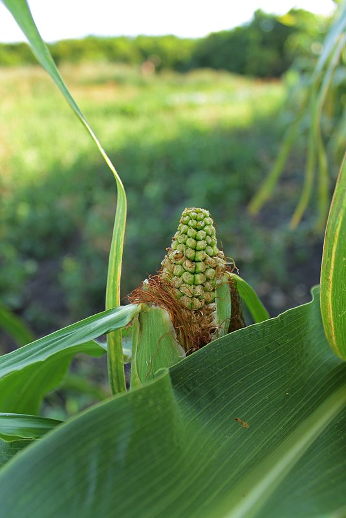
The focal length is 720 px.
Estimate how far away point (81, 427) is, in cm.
39.8
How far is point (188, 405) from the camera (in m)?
0.45
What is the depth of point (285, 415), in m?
0.48
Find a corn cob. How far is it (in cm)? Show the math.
Location: (194, 284)
Opposite edges: (189, 209), (199, 347)
Span in the image = √((199 - 189)² + (347 - 209)²) = 138 px
True span ≈ 10.0 cm
Distance from the camera = focal length · true span / span in the image = 720 · 10.0 / 138 = 52.2 cm
